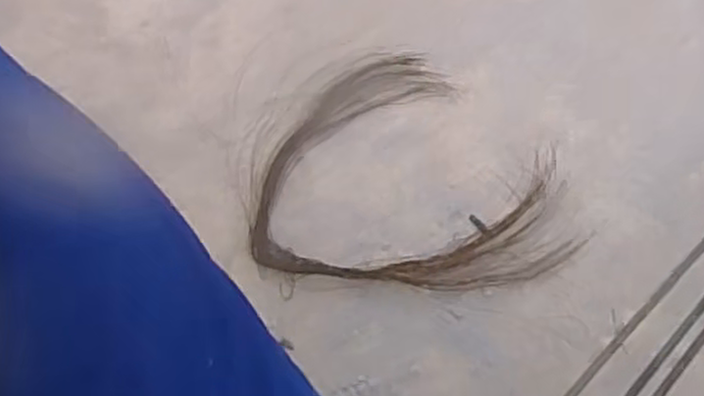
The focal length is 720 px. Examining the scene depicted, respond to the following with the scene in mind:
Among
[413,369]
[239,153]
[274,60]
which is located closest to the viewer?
[413,369]

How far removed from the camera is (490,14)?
4.031 feet

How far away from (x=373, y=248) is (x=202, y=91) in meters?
0.357

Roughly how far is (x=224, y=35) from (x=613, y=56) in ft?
2.068

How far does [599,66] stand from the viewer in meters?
1.170

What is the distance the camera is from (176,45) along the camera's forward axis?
1125 mm

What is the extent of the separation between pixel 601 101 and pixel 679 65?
0.490ft

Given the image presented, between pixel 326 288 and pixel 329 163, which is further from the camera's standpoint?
pixel 329 163

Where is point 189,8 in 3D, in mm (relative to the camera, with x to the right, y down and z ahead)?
(-266, -311, 1166)

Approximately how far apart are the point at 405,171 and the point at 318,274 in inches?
8.29

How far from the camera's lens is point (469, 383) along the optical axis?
91.9 centimetres

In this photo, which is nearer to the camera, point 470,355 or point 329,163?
point 470,355

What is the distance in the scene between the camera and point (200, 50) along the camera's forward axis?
1.125 meters

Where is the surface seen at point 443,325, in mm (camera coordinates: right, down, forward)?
(118, 165, 939)

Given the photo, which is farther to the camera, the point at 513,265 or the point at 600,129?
the point at 600,129

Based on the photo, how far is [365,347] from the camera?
928 mm

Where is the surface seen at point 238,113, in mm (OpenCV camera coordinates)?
(-169, -126, 1065)

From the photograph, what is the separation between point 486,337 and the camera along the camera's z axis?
938 millimetres

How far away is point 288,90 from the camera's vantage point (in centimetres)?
109.9

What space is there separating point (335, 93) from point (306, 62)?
0.260ft

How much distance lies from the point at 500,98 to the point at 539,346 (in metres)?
0.401

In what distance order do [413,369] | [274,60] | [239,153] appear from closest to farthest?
[413,369], [239,153], [274,60]

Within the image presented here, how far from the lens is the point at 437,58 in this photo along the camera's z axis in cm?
116.4
